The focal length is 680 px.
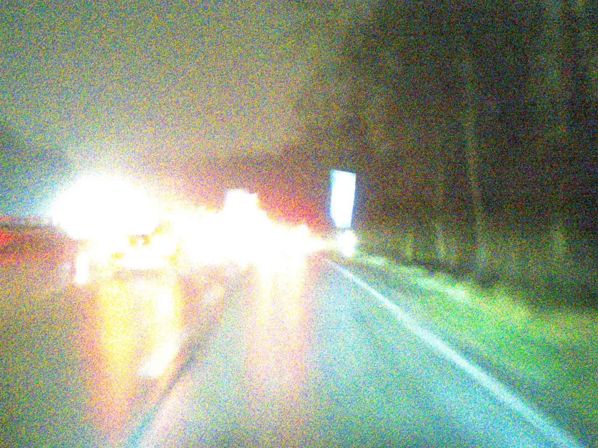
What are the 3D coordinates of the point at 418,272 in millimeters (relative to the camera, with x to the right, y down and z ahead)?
(3585, 1396, 20383)

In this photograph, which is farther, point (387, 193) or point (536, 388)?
point (387, 193)

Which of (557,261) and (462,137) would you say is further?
(462,137)

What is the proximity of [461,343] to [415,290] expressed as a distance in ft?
19.1

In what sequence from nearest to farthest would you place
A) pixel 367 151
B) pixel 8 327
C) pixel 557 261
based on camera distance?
pixel 8 327
pixel 557 261
pixel 367 151

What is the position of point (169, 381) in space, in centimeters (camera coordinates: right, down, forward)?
(-121, 140, 635)

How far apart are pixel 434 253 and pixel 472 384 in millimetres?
30744

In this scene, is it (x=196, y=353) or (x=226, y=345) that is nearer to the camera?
(x=196, y=353)

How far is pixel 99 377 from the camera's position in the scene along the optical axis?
6.22 meters

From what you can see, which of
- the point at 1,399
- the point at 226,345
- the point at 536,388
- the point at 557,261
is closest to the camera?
the point at 1,399

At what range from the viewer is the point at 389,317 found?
10477mm

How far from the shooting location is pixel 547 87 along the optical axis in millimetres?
20625

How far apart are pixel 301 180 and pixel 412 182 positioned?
6540mm

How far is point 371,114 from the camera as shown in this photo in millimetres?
32553

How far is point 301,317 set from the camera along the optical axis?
409 inches

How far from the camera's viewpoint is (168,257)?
1648 centimetres

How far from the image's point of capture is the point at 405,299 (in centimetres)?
1259

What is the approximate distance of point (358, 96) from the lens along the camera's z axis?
32432mm

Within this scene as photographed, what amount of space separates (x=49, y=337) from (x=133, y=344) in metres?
1.24

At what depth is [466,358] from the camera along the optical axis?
292 inches

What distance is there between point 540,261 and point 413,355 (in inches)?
445

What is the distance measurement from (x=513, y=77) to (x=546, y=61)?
4.00ft

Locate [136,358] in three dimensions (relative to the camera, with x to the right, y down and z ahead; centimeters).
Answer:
(-172, 136, 722)
